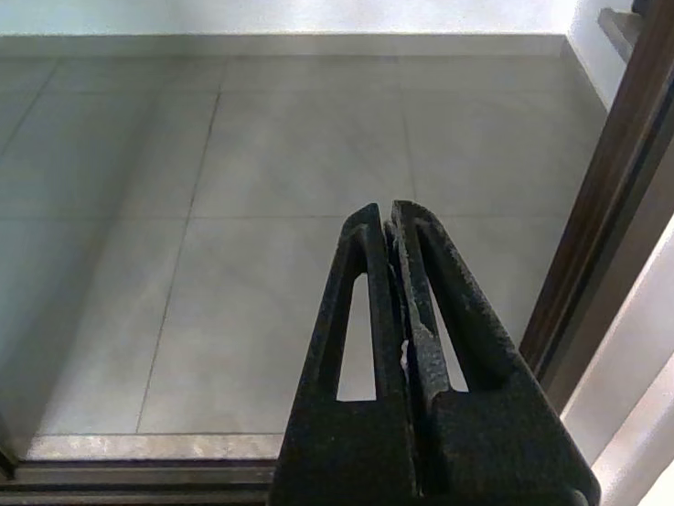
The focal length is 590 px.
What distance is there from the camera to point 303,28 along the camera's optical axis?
1.970 metres

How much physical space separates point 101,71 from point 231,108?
49.6cm

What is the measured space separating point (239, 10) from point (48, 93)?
661 mm

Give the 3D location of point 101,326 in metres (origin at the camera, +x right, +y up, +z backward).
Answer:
(-0.509, -0.157, -1.269)

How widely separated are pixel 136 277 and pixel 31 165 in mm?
547

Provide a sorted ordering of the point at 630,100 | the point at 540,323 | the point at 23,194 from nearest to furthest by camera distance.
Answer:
the point at 630,100
the point at 540,323
the point at 23,194

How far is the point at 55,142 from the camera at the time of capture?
167.0 cm

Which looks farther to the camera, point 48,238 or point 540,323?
point 48,238

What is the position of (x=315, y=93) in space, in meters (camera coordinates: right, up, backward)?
(-0.072, 0.496, -1.812)

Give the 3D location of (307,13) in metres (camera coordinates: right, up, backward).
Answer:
(-0.101, 0.797, -1.924)

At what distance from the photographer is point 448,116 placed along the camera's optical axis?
1740 millimetres

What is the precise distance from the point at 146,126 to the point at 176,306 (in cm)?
67.2

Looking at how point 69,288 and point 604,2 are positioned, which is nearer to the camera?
point 69,288

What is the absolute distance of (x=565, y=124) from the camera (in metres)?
1.703

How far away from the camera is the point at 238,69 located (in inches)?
74.88

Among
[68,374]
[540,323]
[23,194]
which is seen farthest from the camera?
[23,194]

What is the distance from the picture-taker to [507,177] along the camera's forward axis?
156.0 cm

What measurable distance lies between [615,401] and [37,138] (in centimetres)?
164.3

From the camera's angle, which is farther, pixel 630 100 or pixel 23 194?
pixel 23 194

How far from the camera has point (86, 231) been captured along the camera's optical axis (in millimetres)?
1446

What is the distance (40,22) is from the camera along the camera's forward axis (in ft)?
6.397

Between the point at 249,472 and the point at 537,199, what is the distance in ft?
3.190

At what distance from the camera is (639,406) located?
56.8 cm
